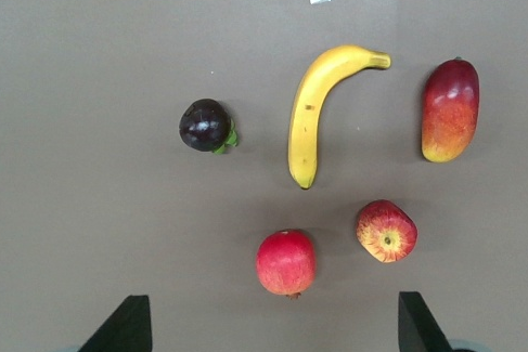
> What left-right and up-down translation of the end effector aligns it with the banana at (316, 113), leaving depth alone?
0.024m right and 0.070m up.
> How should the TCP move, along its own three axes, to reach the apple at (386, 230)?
0.106m right, 0.066m down and 0.319m forward.
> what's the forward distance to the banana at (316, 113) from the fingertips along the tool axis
0.337m.
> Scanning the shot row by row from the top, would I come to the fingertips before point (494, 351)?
Yes.
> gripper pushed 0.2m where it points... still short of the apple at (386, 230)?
Yes.
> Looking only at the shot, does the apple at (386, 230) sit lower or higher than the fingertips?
Higher.
